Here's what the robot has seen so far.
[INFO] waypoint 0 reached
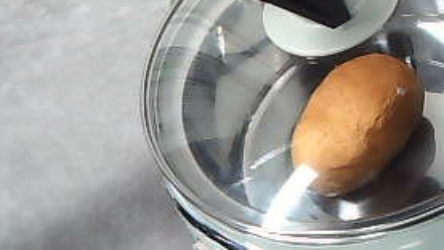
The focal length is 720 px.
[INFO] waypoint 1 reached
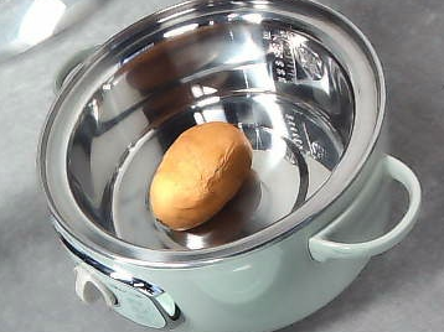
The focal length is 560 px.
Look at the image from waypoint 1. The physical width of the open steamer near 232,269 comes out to 21.9 centimeters.
